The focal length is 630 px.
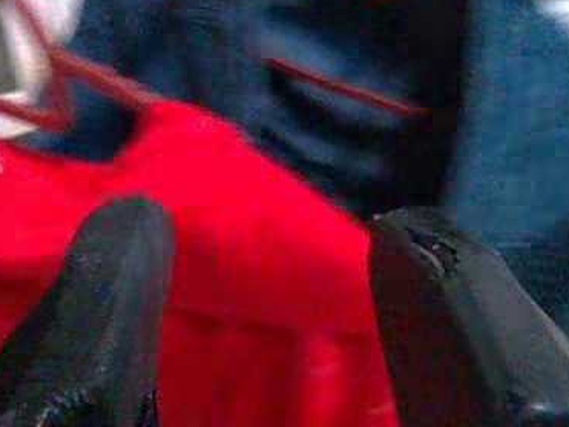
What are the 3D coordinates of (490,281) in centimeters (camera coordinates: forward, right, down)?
(7.4, 2.3, 0.8)

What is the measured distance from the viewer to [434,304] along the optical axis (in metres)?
0.076

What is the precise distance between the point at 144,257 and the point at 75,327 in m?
0.015

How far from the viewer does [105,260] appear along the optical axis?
74 mm

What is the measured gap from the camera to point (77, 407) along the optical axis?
59 mm

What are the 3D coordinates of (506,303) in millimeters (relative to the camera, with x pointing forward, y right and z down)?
(71, 24, 10)

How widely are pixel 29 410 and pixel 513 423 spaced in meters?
0.046

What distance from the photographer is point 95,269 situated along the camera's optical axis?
2.88 inches

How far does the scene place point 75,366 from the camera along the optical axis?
0.062 metres

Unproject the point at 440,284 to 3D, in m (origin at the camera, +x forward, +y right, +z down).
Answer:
(0.075, 0.018, 0.008)

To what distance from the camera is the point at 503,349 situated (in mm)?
67

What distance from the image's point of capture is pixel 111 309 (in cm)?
6.8

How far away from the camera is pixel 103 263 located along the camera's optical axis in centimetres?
7.4

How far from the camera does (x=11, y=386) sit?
0.061 metres
